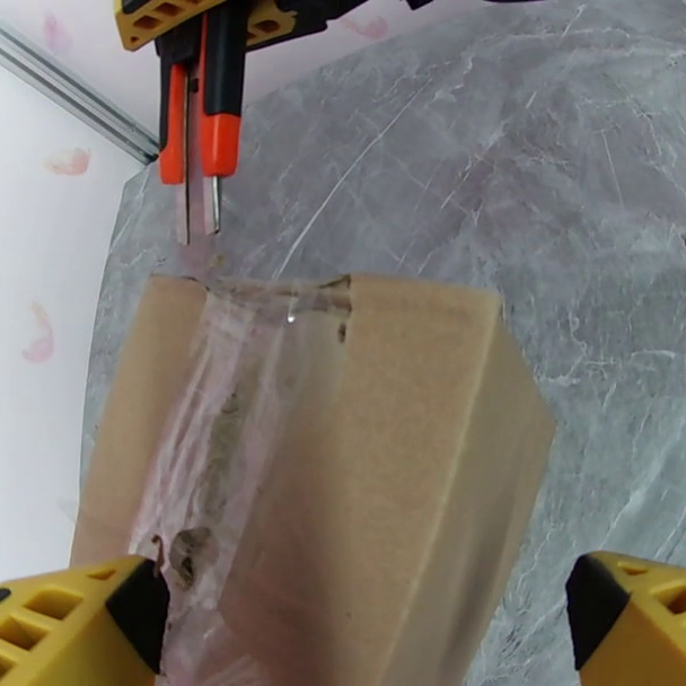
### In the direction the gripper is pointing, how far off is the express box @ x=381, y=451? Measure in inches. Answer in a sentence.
The forward distance from the fingertips along the tool axis to the express box @ x=381, y=451 is 0.9 in.

